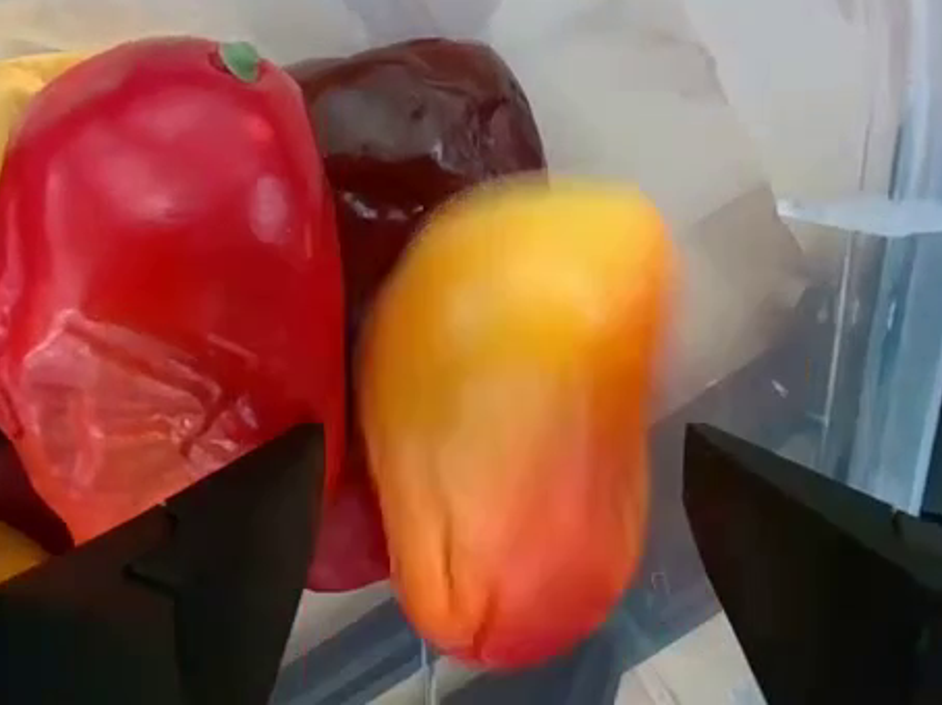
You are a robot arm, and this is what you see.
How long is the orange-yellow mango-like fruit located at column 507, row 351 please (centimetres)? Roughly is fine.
9
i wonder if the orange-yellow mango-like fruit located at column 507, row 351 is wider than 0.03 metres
Yes.
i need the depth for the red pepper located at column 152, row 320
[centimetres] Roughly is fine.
10
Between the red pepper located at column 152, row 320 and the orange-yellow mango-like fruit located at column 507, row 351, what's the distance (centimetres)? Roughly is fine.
6
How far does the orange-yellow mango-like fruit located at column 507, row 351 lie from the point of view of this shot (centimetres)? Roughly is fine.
11
